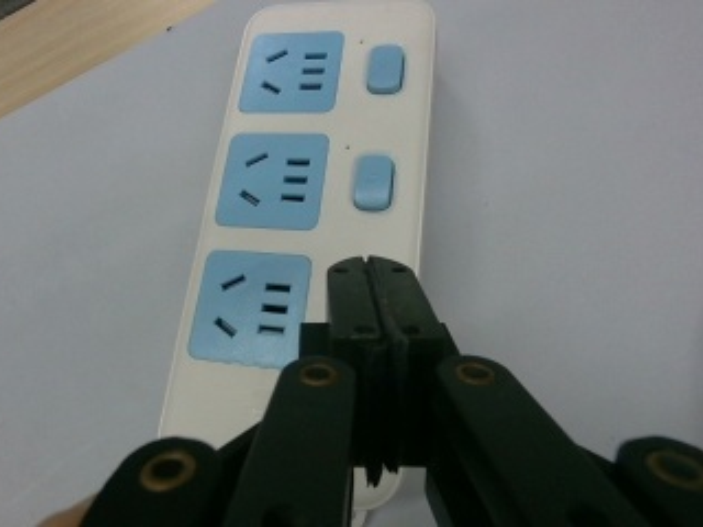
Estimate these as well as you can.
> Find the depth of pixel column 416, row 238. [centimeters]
Pixel column 416, row 238 sits about 14.1 cm away.
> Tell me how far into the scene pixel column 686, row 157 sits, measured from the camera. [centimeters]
The depth is 16.8 cm.
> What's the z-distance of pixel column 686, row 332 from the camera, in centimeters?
Its depth is about 15.0 cm.
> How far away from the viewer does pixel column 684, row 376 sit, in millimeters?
147 mm.
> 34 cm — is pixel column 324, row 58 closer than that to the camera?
yes
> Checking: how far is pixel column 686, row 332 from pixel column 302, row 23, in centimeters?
Roughly 16.2 cm in a straight line.
